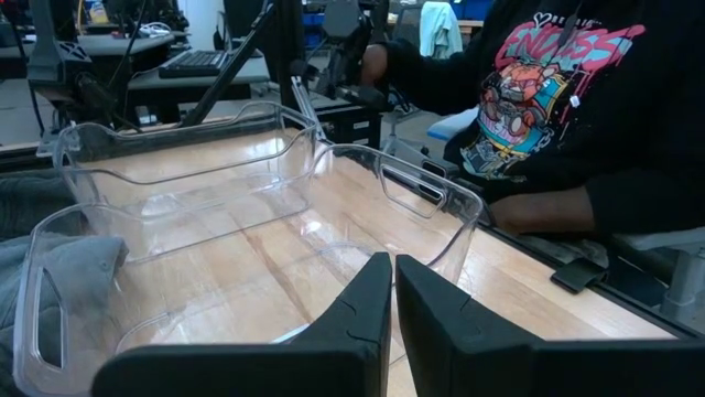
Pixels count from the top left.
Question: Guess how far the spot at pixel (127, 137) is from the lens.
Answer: 63.6 cm

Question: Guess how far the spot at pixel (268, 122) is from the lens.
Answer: 78.3 cm

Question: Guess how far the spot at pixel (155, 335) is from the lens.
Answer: 28.9 cm

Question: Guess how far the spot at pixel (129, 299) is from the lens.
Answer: 32.5 cm

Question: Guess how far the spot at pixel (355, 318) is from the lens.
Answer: 6.5 cm

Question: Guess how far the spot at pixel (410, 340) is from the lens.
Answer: 8.8 cm

